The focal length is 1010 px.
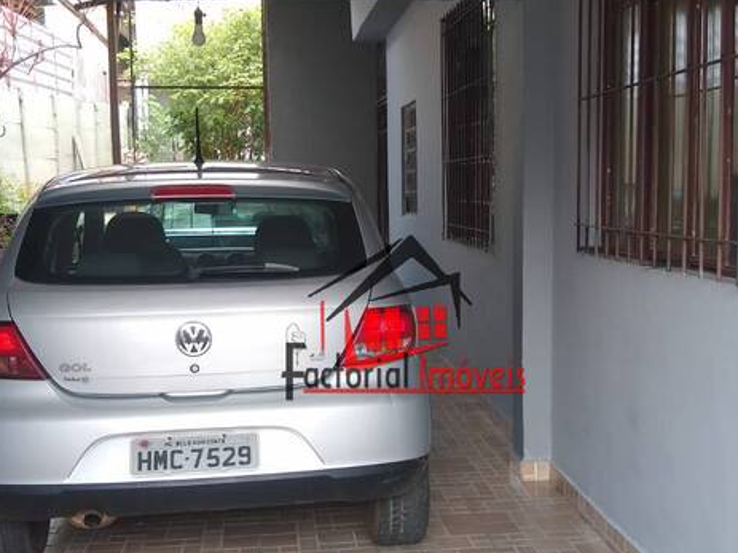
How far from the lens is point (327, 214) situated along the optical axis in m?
3.83

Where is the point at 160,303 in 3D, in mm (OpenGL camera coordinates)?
(-688, -90, -3370)

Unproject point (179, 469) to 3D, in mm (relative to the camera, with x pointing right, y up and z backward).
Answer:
(-636, -647, -3403)

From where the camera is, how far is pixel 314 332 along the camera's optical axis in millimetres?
3425

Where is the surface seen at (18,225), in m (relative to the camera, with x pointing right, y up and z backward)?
(-1.26, 0.18, -3.72)

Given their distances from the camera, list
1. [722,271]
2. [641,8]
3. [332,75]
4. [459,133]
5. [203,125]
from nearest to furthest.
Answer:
[722,271] → [641,8] → [459,133] → [332,75] → [203,125]

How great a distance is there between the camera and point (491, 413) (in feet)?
21.1

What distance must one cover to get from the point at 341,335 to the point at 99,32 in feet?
45.7

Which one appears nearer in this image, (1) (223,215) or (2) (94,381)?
(2) (94,381)

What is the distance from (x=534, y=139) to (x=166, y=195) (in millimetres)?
1916

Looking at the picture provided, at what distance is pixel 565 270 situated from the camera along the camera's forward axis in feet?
15.2

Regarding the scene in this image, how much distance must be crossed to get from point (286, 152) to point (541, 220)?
10.6 meters

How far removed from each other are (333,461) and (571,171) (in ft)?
6.08

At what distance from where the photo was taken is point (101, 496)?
3400 mm

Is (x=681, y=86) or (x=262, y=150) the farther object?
(x=262, y=150)

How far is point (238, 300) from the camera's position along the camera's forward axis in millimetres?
3405

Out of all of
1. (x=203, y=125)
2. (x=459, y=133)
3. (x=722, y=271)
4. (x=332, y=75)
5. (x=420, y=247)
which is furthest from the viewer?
(x=203, y=125)

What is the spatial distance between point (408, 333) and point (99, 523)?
52.9 inches

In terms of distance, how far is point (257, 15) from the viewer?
27480 millimetres

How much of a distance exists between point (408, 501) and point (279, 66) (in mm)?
11838

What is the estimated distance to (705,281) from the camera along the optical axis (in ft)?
10.2

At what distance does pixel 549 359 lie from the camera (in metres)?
4.86

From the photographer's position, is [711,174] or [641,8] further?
[641,8]
